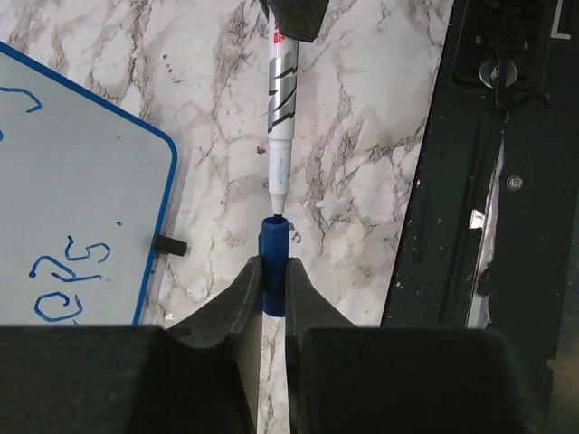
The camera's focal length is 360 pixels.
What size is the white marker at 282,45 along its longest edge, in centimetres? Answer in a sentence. The length of the white marker at 282,45 is about 6.2 cm.
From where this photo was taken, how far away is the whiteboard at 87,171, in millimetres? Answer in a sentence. The estimated depth of the whiteboard at 87,171 from the camera is 254 mm.
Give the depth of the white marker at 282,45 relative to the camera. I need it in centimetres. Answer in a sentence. The white marker at 282,45 has a depth from the camera of 11.3 cm.
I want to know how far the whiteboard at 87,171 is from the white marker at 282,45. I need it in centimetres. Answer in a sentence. From the whiteboard at 87,171 to the white marker at 282,45 it is 20.4 cm.
